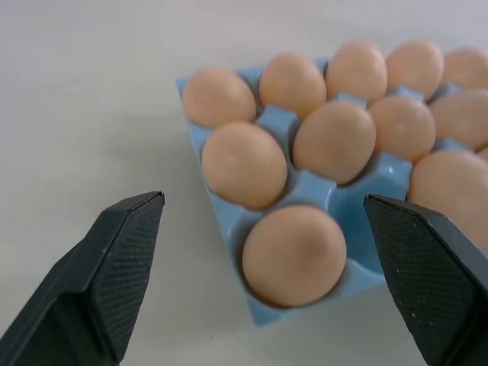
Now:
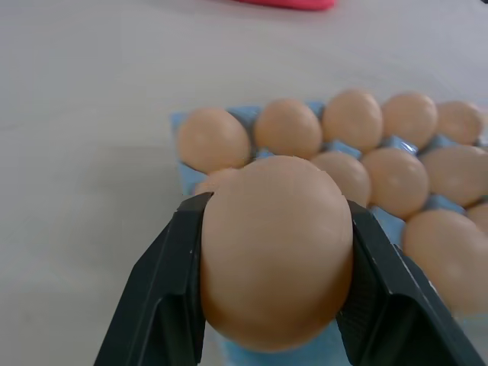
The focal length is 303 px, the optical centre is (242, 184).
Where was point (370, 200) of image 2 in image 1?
[375, 146]
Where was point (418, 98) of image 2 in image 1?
[424, 46]
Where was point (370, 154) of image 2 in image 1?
[376, 103]
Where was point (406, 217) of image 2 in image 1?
[415, 159]
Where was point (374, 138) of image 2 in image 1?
[379, 88]
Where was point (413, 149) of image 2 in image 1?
[421, 96]
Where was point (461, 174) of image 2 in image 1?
[470, 117]
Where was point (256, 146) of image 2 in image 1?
[261, 105]
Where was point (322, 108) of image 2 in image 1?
[326, 63]
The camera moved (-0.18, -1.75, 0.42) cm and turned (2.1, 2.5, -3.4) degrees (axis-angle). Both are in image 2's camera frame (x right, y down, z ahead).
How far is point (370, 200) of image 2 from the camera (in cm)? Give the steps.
Match in image 1: (375, 146)
Lens distortion: small
Without the rotation = (375, 146) rotated by (-2.1, -2.5, 3.4) degrees = (361, 165)
Parallax in y = 165 - 200 = -35 px
Pixels from centre = 165 - 184 = -19 px
Depth = (focal length × move down - pixels from centre × move ahead) / parallax = (303 × (-1.75) - (-19) × 0.42) / (-35) = (-530.25 - (-7.98)) / (-35) = -522.27 / (-35) = 14.9 cm
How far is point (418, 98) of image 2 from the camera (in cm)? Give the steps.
Match in image 1: (424, 46)
Lens distortion: small
Without the rotation = (424, 46) rotated by (-2.1, -2.5, 3.4) degrees = (411, 73)
Parallax in y = 73 - 98 = -25 px
Pixels from centre = 73 - 184 = -111 px
Depth = (focal length × move down - pixels from centre × move ahead) / parallax = (303 × (-1.75) - (-111) × 0.42) / (-25) = (-530.25 - (-46.62)) / (-25) = -483.63 / (-25) = 19.3 cm
